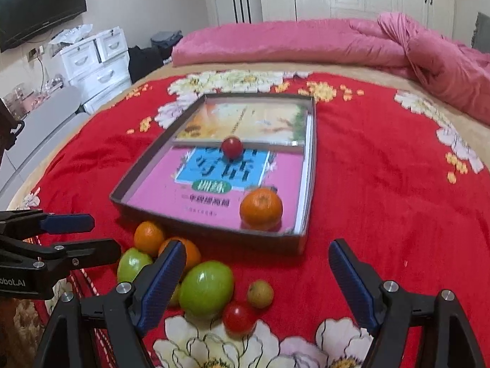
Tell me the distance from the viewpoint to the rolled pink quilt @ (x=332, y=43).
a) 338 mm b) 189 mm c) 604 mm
c)
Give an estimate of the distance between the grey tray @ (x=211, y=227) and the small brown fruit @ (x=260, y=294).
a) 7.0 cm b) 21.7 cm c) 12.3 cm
a)
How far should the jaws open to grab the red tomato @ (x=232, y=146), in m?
0.028 m
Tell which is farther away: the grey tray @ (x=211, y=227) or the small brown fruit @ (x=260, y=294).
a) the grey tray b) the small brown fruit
a)
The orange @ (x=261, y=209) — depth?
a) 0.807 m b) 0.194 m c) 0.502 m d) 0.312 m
b)
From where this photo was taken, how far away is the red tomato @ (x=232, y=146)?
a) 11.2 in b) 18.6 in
a)
